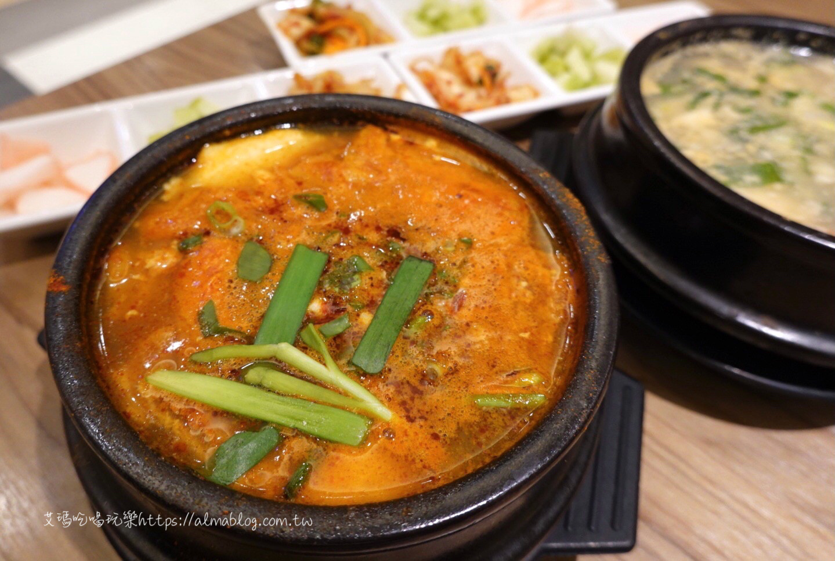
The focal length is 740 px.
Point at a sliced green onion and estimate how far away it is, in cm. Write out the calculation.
Position in the image: (266, 405)
Edges: (145, 377), (367, 432)
Size in pixels = sqrt((367 - 145)^2 + (432 - 377)^2) = 229 px
Actual size ≈ 6.4 cm
Depth = focal length * actual size / size in pixels = 740 * 6.4 / 229 = 20.7 cm
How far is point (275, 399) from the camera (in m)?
0.21
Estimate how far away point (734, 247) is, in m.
0.28
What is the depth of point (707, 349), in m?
0.30
